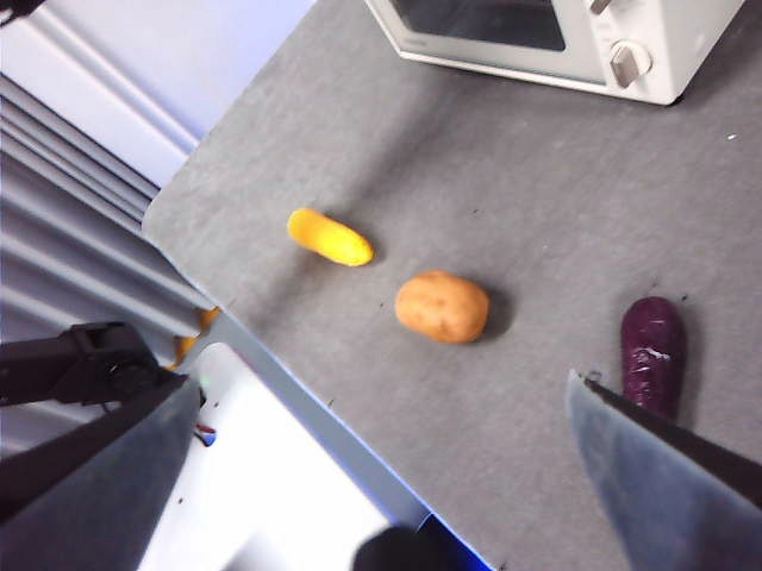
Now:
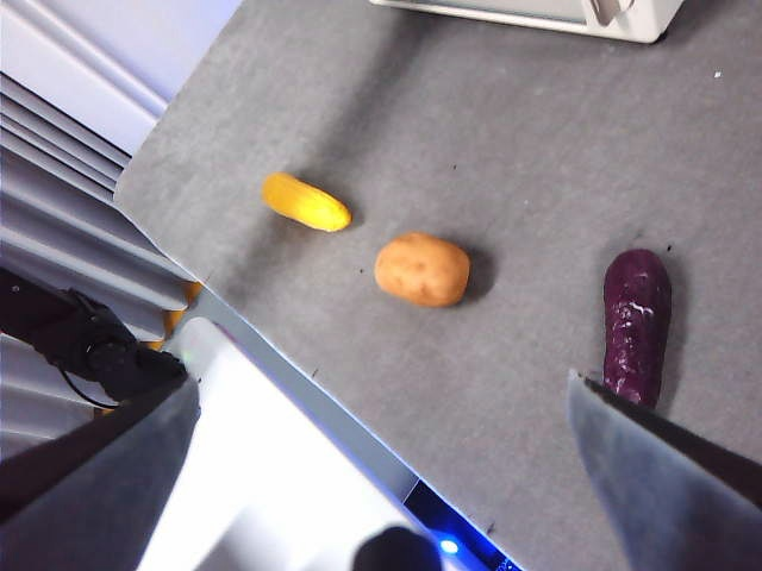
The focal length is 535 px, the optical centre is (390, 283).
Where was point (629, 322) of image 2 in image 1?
[645, 367]
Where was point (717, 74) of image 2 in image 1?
[731, 136]
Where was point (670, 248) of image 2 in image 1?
[686, 297]
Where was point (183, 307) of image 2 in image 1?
[196, 334]
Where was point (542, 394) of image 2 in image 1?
[557, 434]
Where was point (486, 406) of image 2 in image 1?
[501, 443]
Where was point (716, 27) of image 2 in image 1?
[730, 93]
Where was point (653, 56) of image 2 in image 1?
[669, 117]
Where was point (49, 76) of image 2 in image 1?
[84, 108]
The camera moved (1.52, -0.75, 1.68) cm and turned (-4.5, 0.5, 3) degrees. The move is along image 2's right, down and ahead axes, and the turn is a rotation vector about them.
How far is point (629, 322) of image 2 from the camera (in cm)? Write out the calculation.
Same point in image 1: (645, 367)
Lens distortion: small
Corrected for the turn = (645, 367) rotated by (4.5, -0.5, -3) degrees = (640, 311)
Disparity in x = 640 - 629 = 11 px
Pixels from centre = 640 - 390 = 250 px
Depth = (focal length × move right - pixels from centre × move ahead) / disparity = (535 × 1.52 - 250 × 1.68) / 11 = (813.2 - 420) / 11 = 393.2 / 11 = 35.7 cm
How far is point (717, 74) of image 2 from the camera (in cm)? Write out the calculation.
Same point in image 1: (731, 136)
Lens distortion: small
Corrected for the turn = (731, 136) rotated by (4.5, -0.5, -3) degrees = (724, 73)
Disparity in x = 724 - 717 = 7 px, too small to triangulate
Estimated depth ≈ 44.3 cm
